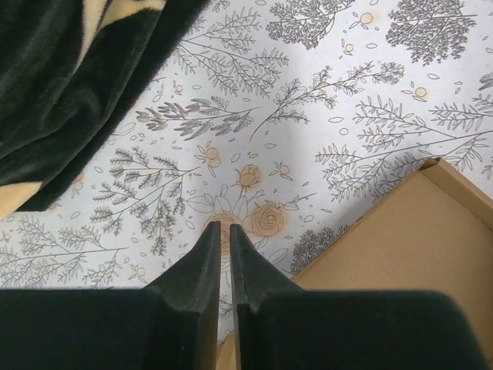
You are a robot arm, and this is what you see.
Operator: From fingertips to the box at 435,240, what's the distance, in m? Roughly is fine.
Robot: 0.18
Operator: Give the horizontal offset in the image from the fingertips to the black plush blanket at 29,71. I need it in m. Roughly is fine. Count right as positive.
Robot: -0.15
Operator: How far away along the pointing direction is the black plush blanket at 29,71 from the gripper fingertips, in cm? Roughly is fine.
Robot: 14
